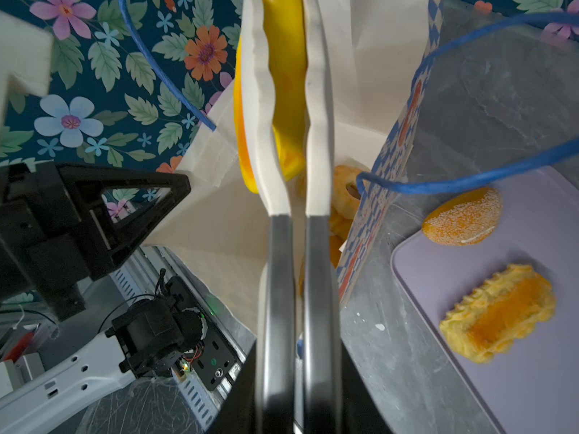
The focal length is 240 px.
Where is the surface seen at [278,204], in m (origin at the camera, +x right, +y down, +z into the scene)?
(-0.003, -0.004, 0.076)

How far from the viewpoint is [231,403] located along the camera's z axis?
0.062 metres

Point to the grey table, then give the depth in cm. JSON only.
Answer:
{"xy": [402, 357], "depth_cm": 36.3}

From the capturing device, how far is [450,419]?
1.090 feet

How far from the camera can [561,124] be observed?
13.99 inches

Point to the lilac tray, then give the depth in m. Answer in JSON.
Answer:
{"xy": [572, 375], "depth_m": 0.300}

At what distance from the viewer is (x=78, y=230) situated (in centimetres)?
15.1

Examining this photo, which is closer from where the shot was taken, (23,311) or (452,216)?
(452,216)

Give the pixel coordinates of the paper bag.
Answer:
(376, 195)

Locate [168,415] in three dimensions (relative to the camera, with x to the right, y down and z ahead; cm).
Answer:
(-21.2, 32.6, 44.5)

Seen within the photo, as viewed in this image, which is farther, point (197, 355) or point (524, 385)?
point (197, 355)

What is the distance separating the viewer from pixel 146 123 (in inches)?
19.75

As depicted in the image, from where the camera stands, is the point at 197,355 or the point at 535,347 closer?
the point at 535,347

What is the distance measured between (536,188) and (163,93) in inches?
26.03

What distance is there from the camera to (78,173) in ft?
0.487

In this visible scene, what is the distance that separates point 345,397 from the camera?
6.2 centimetres

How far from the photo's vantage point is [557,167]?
347mm

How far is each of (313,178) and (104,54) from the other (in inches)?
19.76

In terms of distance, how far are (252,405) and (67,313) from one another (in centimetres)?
14.5

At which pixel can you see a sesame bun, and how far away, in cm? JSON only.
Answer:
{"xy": [463, 218], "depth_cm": 31.9}

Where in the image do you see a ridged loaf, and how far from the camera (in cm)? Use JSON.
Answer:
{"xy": [497, 312], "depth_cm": 30.2}

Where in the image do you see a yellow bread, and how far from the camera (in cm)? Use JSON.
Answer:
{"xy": [286, 94], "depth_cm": 9.4}

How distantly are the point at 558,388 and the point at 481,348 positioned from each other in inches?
4.47
